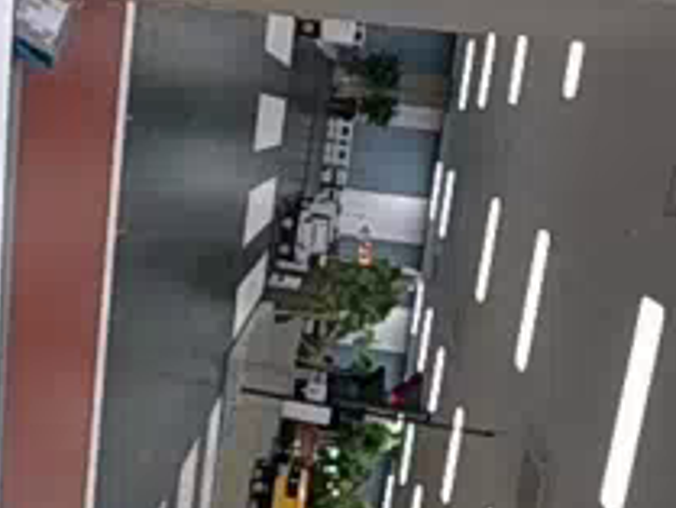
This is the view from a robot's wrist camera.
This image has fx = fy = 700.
Question: Which of point <92, 477> or point <616, 14> is the shorter distance from the camera?
Answer: Point <616, 14>

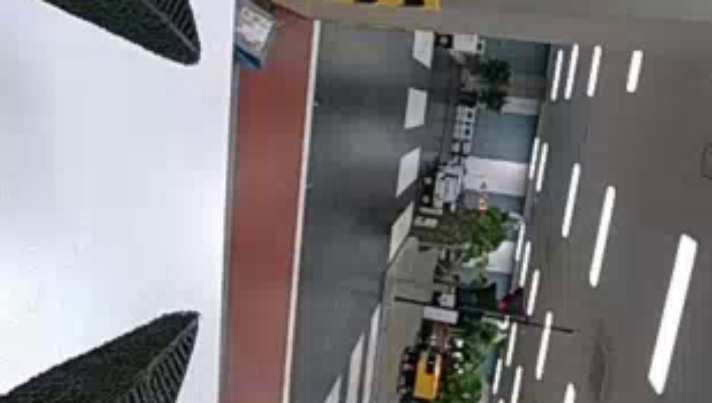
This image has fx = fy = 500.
Question: Which of point <473, 339> or point <250, 305> is the shorter distance from the camera?
Answer: Point <250, 305>

